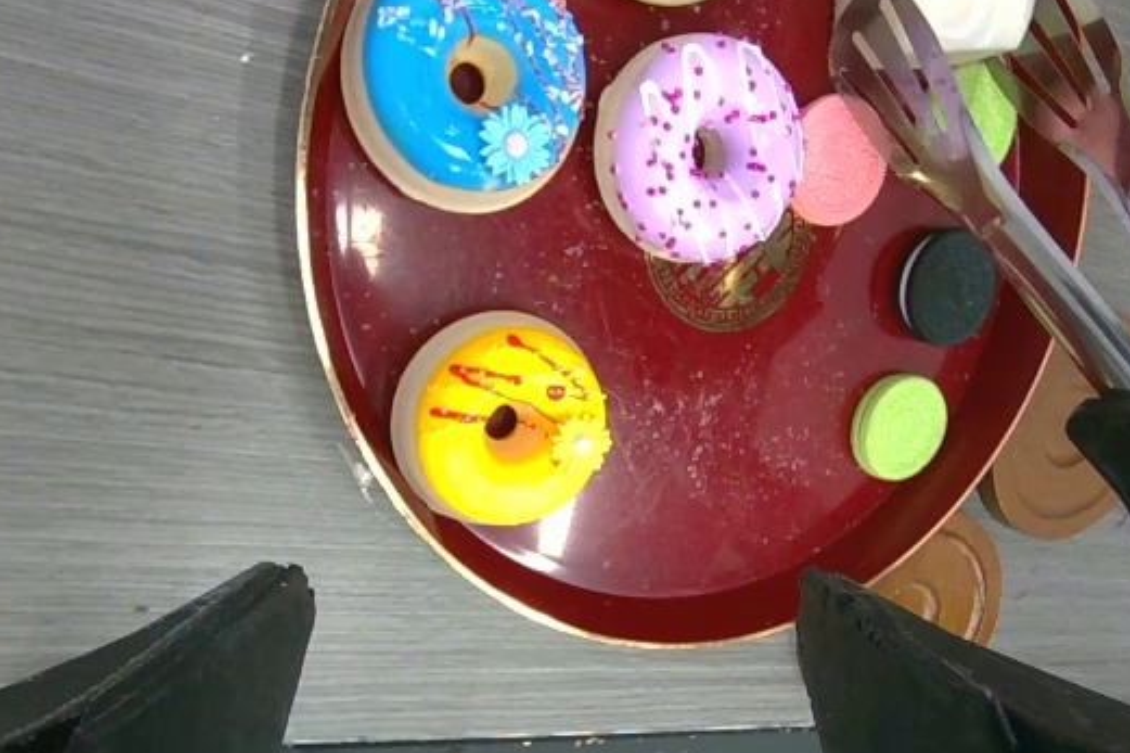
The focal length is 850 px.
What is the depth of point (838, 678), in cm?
12.9
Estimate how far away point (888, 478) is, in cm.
35.4
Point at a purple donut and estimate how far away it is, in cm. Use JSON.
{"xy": [699, 133], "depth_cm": 27.5}
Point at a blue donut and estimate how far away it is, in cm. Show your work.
Position in the image: (443, 3)
Endpoints: (365, 73), (584, 73)
Size in the image = 584 - 365 = 219 px
Physical size ≈ 5.9 cm
Depth = focal length * physical size / size in the image = 850 * 5.9 / 219 = 22.9 cm
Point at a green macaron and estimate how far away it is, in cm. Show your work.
Position in the image: (901, 415)
Endpoints: (901, 374), (901, 480)
Size in the image = 480 - 374 = 106 px
Physical size ≈ 4.5 cm
Depth = focal length * physical size / size in the image = 850 * 4.5 / 106 = 36.1 cm
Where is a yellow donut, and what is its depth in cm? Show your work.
Position in the image: (530, 426)
Endpoints: (402, 469), (592, 374)
Size in the image = sqrt((592 - 402)^2 + (469 - 374)^2) = 212 px
Physical size ≈ 6.5 cm
Depth = focal length * physical size / size in the image = 850 * 6.5 / 212 = 26.1 cm
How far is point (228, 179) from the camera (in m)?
0.240
